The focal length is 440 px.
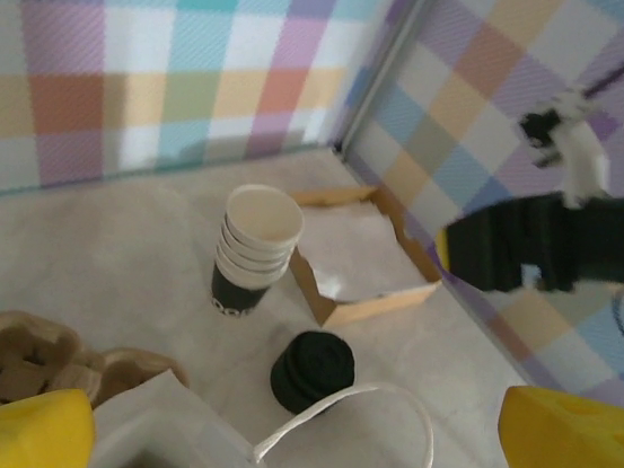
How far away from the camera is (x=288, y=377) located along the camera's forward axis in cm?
50.9

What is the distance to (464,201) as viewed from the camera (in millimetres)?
820

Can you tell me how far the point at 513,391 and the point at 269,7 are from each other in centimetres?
66.0

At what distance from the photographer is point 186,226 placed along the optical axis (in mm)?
664

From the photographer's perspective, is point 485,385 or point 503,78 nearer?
point 485,385

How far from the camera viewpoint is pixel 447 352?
27.07 inches

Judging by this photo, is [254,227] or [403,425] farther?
[403,425]

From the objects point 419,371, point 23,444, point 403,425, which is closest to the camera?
point 23,444

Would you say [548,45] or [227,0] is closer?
[227,0]

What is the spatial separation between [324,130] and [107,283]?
0.554m

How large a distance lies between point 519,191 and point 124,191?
0.629 meters

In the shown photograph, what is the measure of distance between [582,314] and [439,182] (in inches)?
12.76

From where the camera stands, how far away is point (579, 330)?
0.711 metres

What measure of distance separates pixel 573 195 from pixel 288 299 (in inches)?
16.31

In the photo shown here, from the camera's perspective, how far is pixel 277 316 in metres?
0.617

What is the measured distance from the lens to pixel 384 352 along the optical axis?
64.5 centimetres

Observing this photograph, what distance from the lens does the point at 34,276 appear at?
0.523m

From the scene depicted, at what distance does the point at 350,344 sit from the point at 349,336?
0.041 ft

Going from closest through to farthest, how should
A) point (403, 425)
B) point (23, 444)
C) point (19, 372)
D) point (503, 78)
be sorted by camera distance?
point (23, 444) < point (19, 372) < point (403, 425) < point (503, 78)

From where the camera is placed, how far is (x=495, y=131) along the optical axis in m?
0.748

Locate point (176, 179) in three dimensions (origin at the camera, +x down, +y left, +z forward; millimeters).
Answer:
(-89, 222, 720)

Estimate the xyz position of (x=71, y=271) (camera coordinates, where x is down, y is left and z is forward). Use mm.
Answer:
(47, 306, 547)

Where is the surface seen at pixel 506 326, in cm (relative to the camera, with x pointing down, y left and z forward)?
(16.7, -34.9, 80.7)
